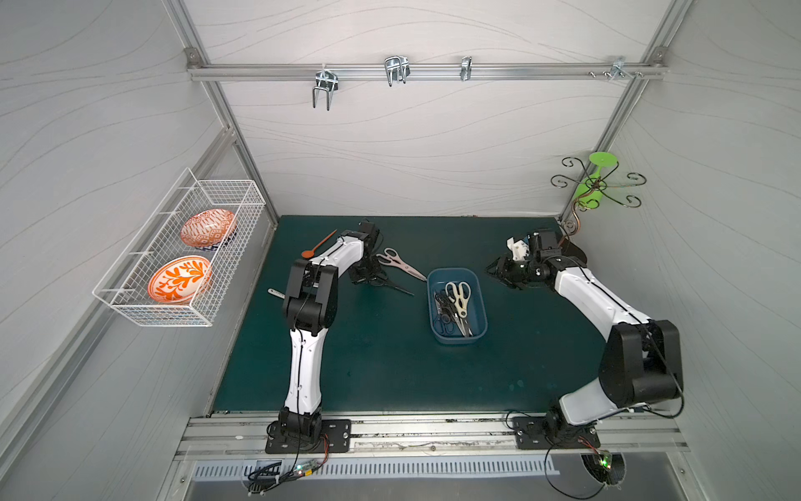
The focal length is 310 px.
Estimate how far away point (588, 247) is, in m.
1.110
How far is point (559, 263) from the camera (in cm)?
64.9
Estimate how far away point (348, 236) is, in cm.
78.5
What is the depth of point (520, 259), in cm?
82.3
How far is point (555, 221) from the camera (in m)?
1.238
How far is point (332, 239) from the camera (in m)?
1.173
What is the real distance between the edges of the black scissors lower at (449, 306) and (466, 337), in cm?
10.1
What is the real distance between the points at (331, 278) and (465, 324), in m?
0.507
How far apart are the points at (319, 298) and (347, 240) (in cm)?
20.2
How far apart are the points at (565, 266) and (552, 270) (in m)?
0.026
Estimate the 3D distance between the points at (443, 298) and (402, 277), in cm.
16.2
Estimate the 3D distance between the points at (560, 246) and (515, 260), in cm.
40.0
